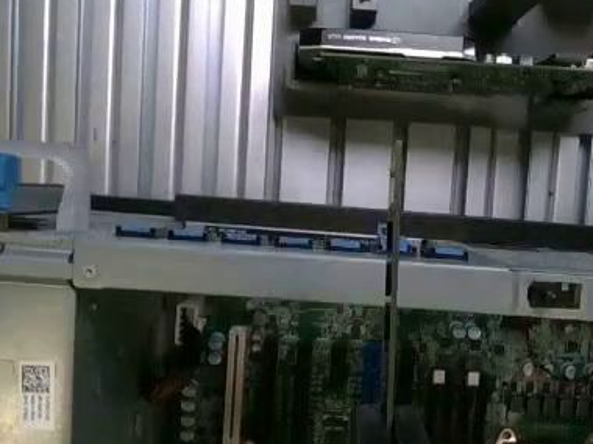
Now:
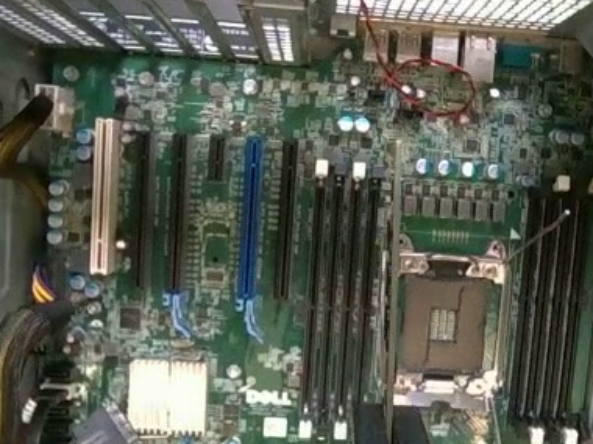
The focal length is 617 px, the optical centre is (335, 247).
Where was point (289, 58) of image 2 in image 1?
hidden
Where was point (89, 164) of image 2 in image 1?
[221, 369]
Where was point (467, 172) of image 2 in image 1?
[569, 372]
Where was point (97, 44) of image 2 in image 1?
hidden
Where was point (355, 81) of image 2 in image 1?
hidden
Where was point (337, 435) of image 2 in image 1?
out of view
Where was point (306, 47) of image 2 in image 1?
hidden
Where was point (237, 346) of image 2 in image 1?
out of view
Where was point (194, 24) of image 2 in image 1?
hidden
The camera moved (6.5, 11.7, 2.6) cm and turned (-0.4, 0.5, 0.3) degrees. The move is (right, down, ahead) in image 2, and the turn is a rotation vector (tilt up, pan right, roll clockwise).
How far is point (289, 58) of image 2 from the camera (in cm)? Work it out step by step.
Match in image 1: hidden, so can't triangulate
Depth by eye ≈ 33.0 cm
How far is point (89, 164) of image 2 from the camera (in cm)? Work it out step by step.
Match in image 1: (221, 369)
Lens distortion: small
Corrected for the turn = (221, 369) rotated by (0.4, -0.5, -0.3) degrees = (216, 365)
Disparity in y = 365 - 164 = 201 px
Pixels from centre = 365 - 247 = 118 px
Depth = (focal length × move down - pixels from centre × move ahead) / disparity = (617 × 11.7 - 118 × 2.6) / 201 = (7218.9 - 306.8) / 201 = 6912.1 / 201 = 34.4 cm
